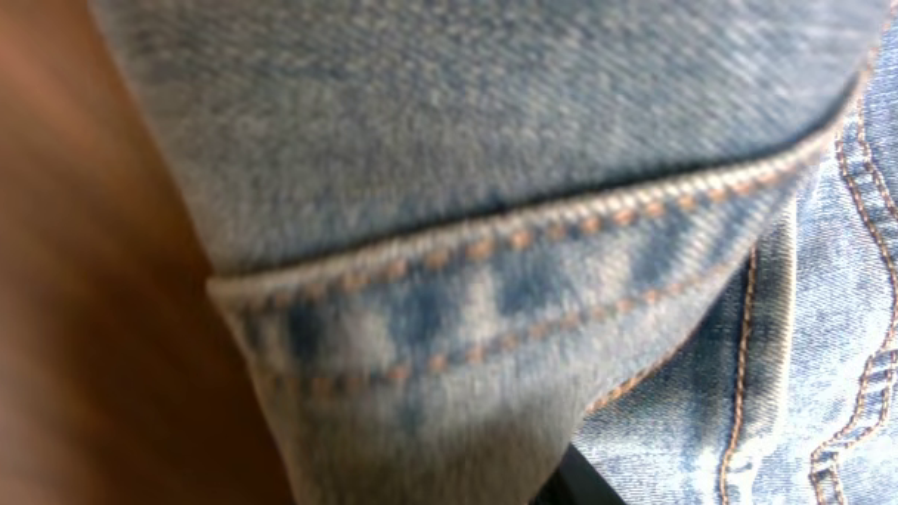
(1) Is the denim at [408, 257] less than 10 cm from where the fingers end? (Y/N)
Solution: Y.
